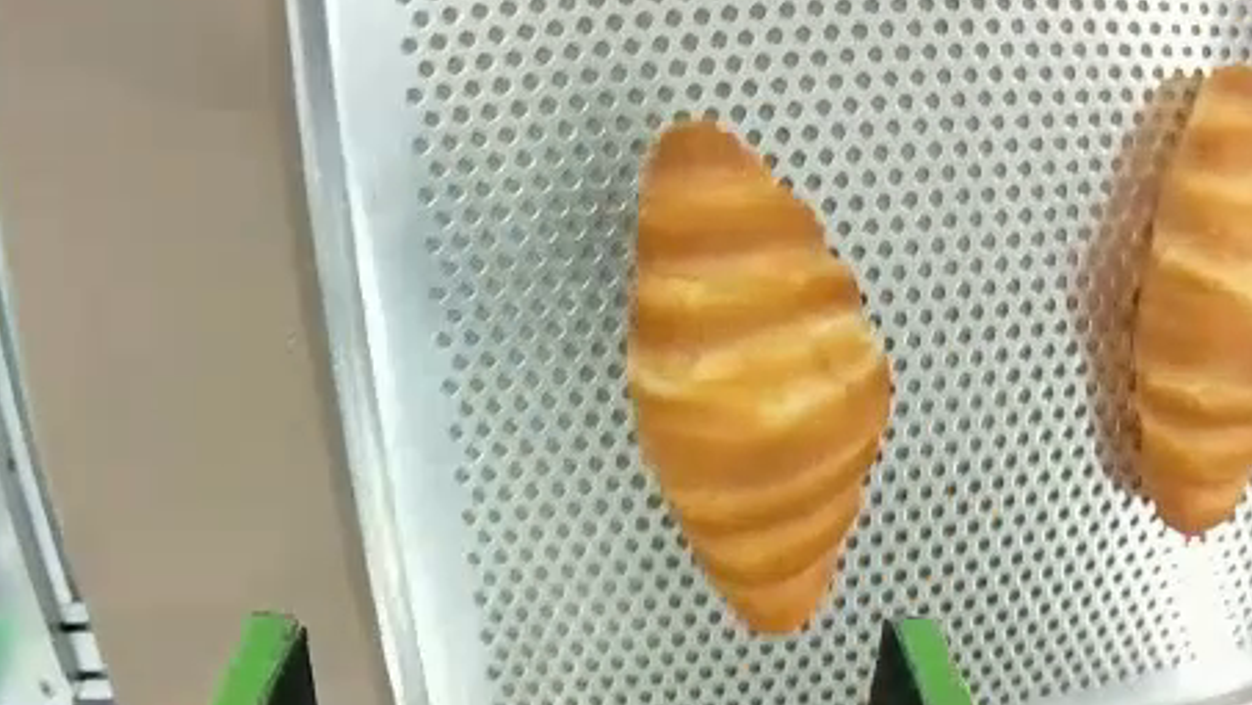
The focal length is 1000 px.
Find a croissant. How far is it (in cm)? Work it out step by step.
Location: (755, 366)
Edge pixels: (628, 377), (891, 377)
Size in pixels = 891 − 628 = 263 px
Actual size ≈ 6.9 cm
Depth = focal length × actual size ÷ size in pixels = 1000 × 6.9 ÷ 263 = 26.2 cm
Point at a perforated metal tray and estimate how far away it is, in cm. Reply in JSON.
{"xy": [941, 26], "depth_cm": 26.8}
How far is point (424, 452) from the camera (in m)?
0.295
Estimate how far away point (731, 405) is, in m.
0.244
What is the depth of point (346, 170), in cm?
27.5
